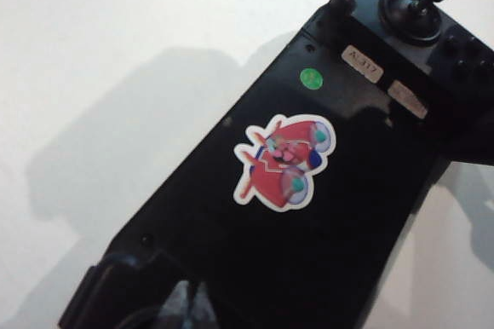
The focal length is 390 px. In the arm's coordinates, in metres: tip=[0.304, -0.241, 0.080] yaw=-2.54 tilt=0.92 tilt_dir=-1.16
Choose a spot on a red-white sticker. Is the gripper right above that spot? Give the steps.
Red-white sticker: pixel (283, 160)
Going straight down, the gripper lands at: (166, 302)
Error right in the image ~ 0.034 m
Error up in the image ~ 0.048 m
Image right, in the arm's axes = (cos(yaw), sin(yaw)) = (cos(-2.54), sin(-2.54)) = (-0.824, -0.566)
Image up, in the arm's axes = (-sin(yaw), cos(yaw)) = (0.566, -0.824)
Move = error right * image right + error up * image up = 0.034 * (-0.824, -0.566) + 0.048 * (0.566, -0.824) = (-0.001, -0.059) m
Goal = tip + move = (0.304, -0.241) + (-0.001, -0.059) = (0.303, -0.300) m
Length of the move = sqrt((-0.001)**2 + (-0.059)**2) = 0.059 m
Lined up (within 0.02 m)? 0.059 >= 0.02, so no
